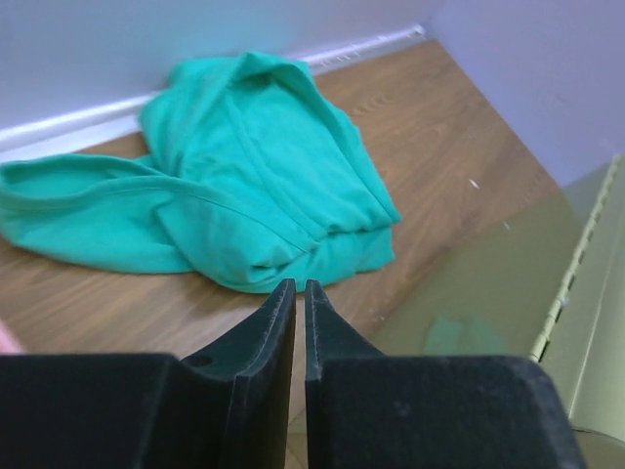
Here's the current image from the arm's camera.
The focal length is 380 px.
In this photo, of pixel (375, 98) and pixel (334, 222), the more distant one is pixel (375, 98).
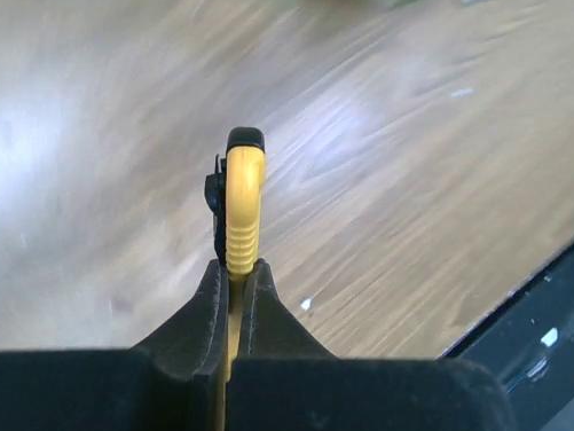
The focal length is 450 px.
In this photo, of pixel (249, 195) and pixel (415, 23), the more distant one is pixel (415, 23).
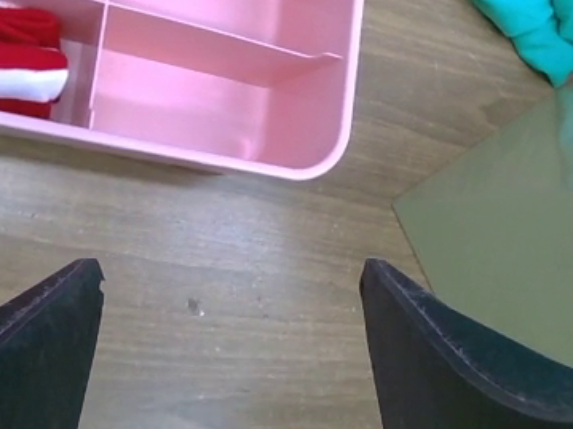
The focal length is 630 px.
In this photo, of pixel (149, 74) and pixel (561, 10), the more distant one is pixel (561, 10).
